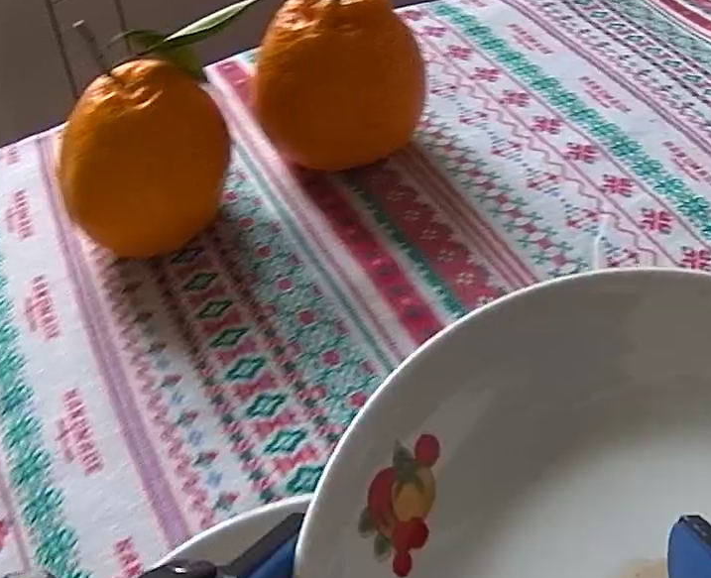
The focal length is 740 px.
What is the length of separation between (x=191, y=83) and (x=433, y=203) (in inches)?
4.78

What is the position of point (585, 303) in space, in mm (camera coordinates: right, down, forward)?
(52, 3, 163)

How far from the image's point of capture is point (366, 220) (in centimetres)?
32.9

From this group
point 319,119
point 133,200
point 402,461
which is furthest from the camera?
point 319,119

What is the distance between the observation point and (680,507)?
0.154 meters

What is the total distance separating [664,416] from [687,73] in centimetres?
32.6

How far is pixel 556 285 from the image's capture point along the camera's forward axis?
16.1 cm

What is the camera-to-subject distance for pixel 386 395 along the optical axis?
0.477 ft

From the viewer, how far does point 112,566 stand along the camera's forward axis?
0.750 feet

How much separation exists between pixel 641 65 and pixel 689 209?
0.438 feet

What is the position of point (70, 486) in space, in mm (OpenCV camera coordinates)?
(-106, 68, 249)

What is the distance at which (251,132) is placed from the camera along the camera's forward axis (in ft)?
1.249

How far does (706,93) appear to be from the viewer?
0.396m

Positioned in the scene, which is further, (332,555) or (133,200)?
(133,200)

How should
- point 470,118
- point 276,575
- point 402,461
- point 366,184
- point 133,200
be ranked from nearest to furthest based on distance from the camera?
point 276,575, point 402,461, point 133,200, point 366,184, point 470,118

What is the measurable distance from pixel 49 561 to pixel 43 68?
0.808 meters

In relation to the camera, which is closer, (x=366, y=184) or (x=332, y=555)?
(x=332, y=555)

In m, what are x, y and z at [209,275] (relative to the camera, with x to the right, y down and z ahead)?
(-0.063, -0.006, 0.315)

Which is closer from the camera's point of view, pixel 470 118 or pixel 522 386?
pixel 522 386

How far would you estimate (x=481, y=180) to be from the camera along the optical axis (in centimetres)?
34.5

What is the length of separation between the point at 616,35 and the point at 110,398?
37.3 centimetres

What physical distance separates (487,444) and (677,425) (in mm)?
50

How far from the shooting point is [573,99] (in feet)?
1.289
